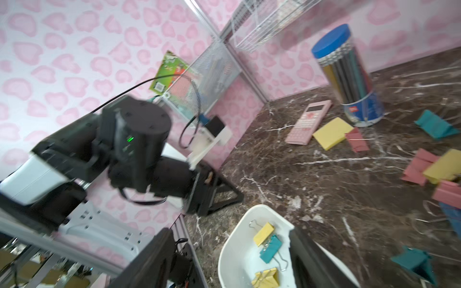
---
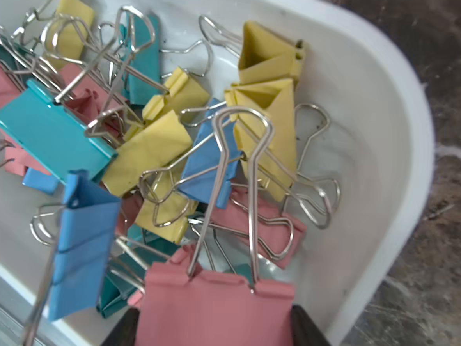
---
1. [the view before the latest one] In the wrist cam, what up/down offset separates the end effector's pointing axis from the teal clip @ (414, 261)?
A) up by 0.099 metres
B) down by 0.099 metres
B) down by 0.099 metres
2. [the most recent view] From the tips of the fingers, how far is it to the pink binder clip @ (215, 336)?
0.016 metres
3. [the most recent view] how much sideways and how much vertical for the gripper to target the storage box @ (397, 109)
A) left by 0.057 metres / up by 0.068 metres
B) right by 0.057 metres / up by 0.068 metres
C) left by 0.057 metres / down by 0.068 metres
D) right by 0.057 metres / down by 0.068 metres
B) right by 0.057 metres / up by 0.068 metres
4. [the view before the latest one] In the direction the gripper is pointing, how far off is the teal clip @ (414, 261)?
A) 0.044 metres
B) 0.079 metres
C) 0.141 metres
A) 0.044 metres
